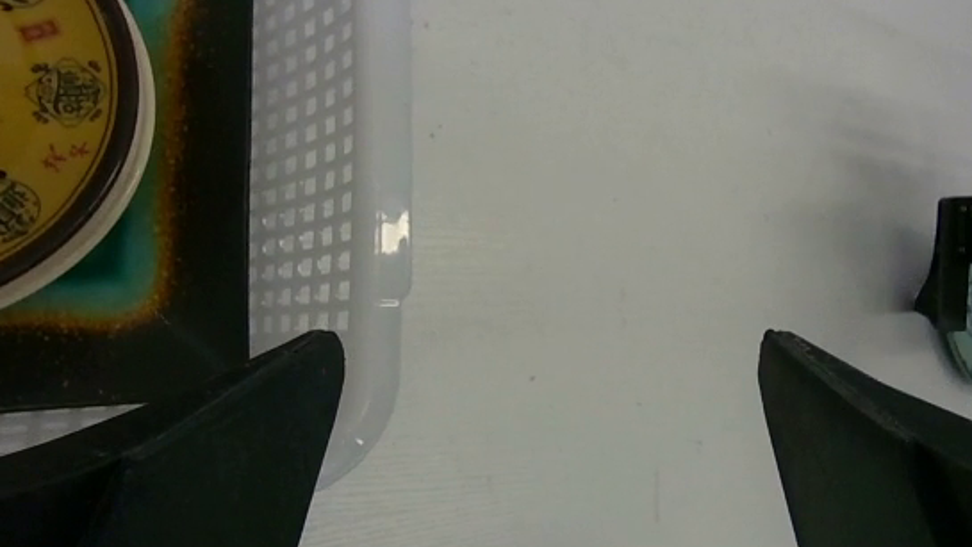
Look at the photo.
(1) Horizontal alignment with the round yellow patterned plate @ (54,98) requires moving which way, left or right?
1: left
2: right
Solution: 1: left
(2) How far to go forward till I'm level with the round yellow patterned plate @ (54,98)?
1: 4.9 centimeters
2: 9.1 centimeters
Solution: 2: 9.1 centimeters
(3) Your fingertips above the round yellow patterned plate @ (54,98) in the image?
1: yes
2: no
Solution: 2: no
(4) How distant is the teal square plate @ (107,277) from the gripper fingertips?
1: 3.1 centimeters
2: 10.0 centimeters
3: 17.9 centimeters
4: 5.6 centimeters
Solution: 3: 17.9 centimeters
